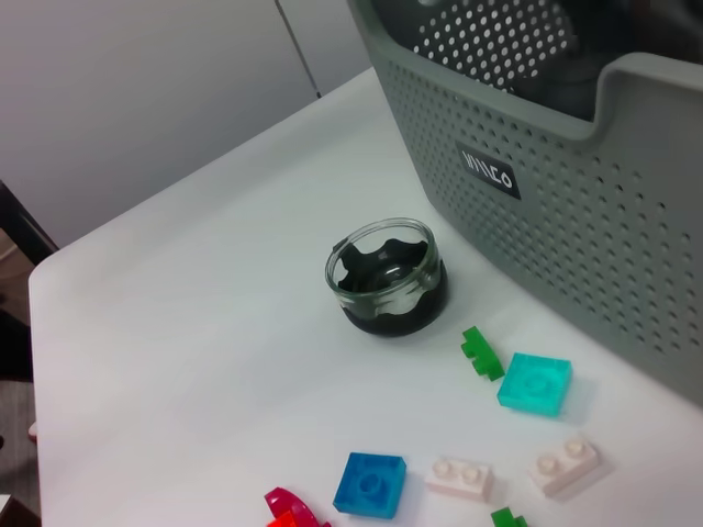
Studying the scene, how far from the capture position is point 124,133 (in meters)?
0.815

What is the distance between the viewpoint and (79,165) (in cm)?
82.0

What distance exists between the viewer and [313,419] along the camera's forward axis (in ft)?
1.370

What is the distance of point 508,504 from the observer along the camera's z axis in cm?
33.2

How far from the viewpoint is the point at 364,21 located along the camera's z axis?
0.397 m

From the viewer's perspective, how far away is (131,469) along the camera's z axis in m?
0.445

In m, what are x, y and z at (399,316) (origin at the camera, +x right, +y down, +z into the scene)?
(0.026, 0.032, 0.421)

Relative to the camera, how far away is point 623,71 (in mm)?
215

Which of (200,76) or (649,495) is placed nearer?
(649,495)

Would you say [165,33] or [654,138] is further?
[165,33]

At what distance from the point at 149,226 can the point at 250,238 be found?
0.486 feet

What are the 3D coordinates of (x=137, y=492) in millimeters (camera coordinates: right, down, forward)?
(-141, 144, 428)

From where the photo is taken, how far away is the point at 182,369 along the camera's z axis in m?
0.501

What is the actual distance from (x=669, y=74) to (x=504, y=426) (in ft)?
0.717

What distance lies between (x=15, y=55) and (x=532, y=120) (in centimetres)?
66.5

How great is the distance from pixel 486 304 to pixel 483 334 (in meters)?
0.025

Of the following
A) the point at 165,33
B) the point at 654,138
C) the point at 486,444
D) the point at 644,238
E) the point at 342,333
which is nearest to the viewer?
the point at 654,138

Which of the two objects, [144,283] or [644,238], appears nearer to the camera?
[644,238]

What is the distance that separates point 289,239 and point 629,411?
31.8 cm

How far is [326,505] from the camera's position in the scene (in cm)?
36.9

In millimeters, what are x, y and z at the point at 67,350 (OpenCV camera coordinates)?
(-250, 72, 577)

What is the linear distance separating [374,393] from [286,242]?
7.90 inches

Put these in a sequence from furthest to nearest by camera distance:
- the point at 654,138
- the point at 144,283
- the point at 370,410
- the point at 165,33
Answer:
the point at 165,33 → the point at 144,283 → the point at 370,410 → the point at 654,138
